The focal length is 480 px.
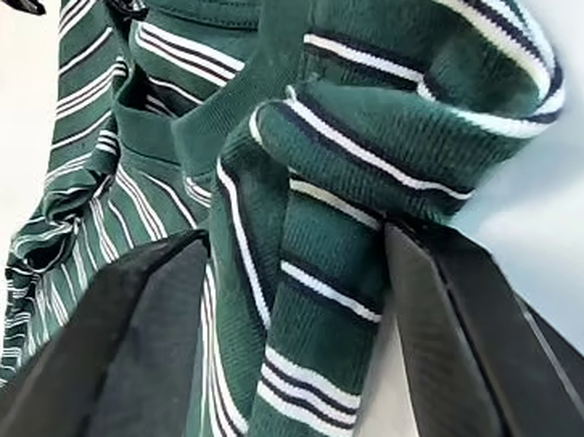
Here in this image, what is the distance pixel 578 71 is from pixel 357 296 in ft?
0.181

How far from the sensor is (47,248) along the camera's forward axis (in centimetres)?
30.1

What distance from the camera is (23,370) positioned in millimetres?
59

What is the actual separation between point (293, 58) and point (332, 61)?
0.025 metres

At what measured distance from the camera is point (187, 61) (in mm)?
164

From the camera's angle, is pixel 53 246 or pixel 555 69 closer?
pixel 555 69

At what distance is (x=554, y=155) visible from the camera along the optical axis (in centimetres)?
8.5

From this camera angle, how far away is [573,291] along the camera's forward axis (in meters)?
0.083

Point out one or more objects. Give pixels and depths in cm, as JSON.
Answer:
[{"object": "T-shirt", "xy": [377, 42], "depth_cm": 9.9}]

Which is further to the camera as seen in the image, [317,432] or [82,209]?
[82,209]

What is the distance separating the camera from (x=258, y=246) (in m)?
0.112

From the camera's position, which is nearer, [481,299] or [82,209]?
[481,299]

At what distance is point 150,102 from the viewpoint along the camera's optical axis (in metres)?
0.194

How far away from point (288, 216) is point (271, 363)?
0.033 metres

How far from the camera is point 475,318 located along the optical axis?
0.064 metres

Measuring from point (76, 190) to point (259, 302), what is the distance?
18.6 centimetres

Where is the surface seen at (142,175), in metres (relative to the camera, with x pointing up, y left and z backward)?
(0.018, 0.062, -0.199)

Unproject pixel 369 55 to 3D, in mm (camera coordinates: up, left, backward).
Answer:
(33, -16, -100)
